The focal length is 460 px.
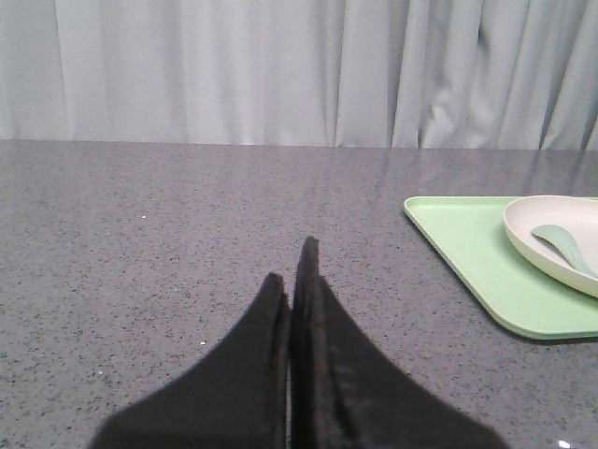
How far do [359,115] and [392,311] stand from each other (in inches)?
19.07

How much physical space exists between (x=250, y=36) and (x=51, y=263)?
1.531 feet

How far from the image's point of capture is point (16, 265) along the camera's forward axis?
0.425 metres

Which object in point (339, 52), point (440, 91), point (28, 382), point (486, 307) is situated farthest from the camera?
point (440, 91)

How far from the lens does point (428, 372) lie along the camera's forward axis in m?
0.338

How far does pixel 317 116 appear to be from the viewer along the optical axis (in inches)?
31.79

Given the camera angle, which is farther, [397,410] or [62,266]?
[62,266]

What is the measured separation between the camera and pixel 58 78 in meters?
0.709

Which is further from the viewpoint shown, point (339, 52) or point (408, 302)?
point (339, 52)

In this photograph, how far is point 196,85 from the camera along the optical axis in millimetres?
752

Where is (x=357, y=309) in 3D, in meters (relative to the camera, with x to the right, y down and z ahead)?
(0.050, 0.092, 0.399)

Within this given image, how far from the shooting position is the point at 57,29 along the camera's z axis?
2.236 feet

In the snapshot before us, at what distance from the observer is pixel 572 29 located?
823 mm

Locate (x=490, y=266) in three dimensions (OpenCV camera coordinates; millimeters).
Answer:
(199, 65, 481)

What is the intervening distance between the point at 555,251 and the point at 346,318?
498 millimetres

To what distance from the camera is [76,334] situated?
348 millimetres

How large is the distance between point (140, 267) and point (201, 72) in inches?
16.17

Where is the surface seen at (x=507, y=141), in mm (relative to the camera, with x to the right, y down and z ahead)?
(404, -120, 897)

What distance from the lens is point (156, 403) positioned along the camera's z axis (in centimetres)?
6.3

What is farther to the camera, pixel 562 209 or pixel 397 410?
pixel 562 209

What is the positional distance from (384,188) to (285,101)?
245mm

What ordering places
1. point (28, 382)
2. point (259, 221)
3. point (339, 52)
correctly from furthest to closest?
point (339, 52) > point (259, 221) > point (28, 382)

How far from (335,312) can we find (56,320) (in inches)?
13.16
